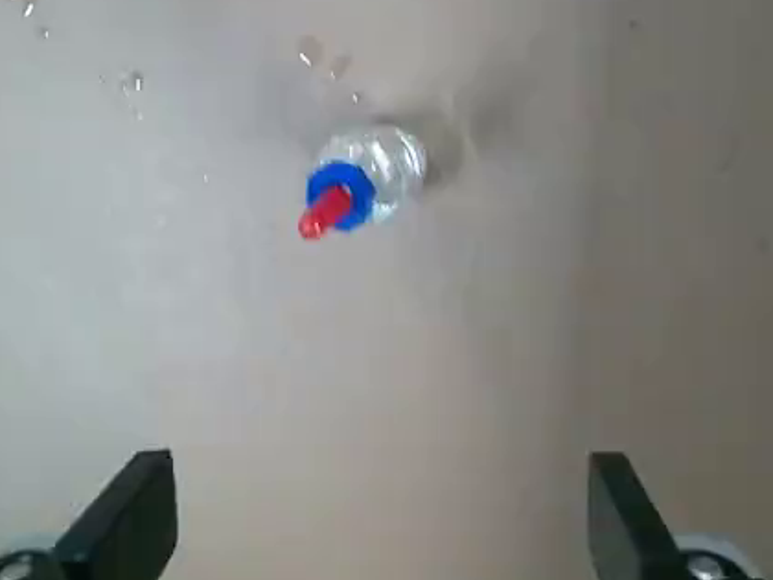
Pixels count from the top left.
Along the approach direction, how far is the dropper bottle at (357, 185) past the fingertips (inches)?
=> 8.3 in.
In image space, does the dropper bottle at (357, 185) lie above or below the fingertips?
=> Above.
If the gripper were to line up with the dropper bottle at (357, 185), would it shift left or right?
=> Left.
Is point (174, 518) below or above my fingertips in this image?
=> Below.
